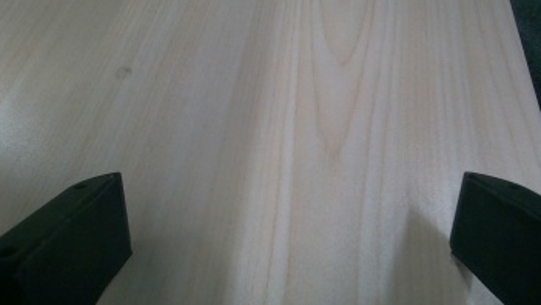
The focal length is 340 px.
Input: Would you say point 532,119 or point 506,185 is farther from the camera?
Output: point 532,119
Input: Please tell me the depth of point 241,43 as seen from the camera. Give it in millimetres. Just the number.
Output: 135
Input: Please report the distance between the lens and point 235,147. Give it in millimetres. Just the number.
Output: 112
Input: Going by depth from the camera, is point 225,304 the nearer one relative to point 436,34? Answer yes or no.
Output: Yes
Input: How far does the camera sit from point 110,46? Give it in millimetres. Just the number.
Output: 131
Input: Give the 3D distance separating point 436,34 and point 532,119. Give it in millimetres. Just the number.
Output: 48
